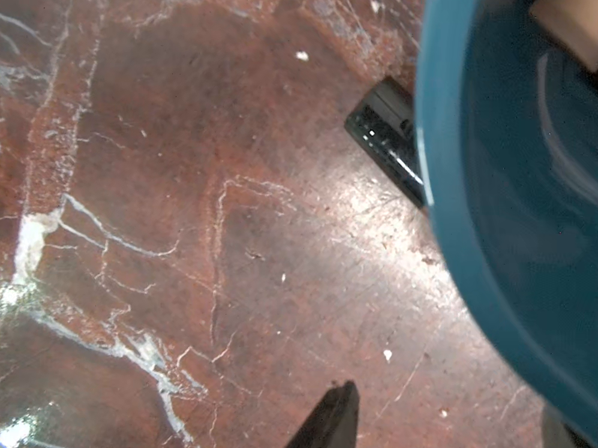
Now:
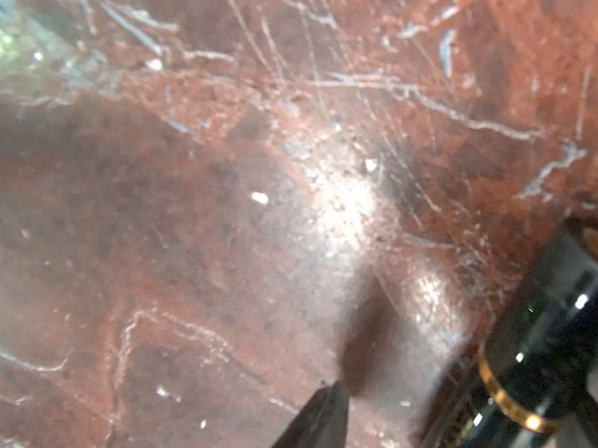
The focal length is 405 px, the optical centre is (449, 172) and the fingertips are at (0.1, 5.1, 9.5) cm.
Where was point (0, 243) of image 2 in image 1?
[127, 146]
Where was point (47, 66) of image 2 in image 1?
out of view
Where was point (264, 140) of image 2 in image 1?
[300, 7]
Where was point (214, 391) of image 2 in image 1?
[288, 242]
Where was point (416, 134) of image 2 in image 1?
out of view
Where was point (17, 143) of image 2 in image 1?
[135, 58]
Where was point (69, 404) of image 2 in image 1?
[182, 283]
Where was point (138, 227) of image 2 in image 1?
[220, 105]
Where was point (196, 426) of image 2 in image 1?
[278, 281]
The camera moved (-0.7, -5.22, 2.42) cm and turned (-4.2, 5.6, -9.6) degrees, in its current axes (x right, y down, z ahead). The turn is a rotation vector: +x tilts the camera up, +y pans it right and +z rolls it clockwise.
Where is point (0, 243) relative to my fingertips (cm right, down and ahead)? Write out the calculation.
Match in image 1: (127, 146)
Lens distortion: small
Corrected for the turn = (127, 146) rotated by (4.2, -5.6, 9.6) degrees = (65, 50)
Disparity in y = 50 - 243 = -193 px
Pixels from centre = 50 - 172 = -122 px
Depth = (focal length * move down - pixels from centre * move ahead) / disparity = (405 * (-5.22) - (-122) * 2.42) / (-193) = (-2114.1 - (-295.24)) / (-193) = -1818.86 / (-193) = 9.4 cm
Right of the camera ~ -10.5 cm
Down from the camera ~ 1.5 cm
Offset = (right, down, depth) - fingertips = (-10.5, 1.5, 9.4) - (0.1, 5.1, 9.5) = (-10.6, -3.6, -0.1) cm
Is that point where the fingertips would close? no
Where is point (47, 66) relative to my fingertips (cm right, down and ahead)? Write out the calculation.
Match in image 1: out of view, so can't triangulate
Depth ~ 8.1 cm
Right of the camera = (x - centre x) * depth / focal length = (47 - 449) * 8.1 / 405 = -8.0 cm
Down from the camera = (y - centre y) * depth / focal length = (66 - 172) * 8.1 / 405 = -2.1 cm
Offset = (right, down, depth) - fingertips = (-8.0, -2.1, 8.1) - (0.1, 5.1, 9.5) = (-8.1, -7.2, -1.4) cm
Is that point where the fingertips would close? no
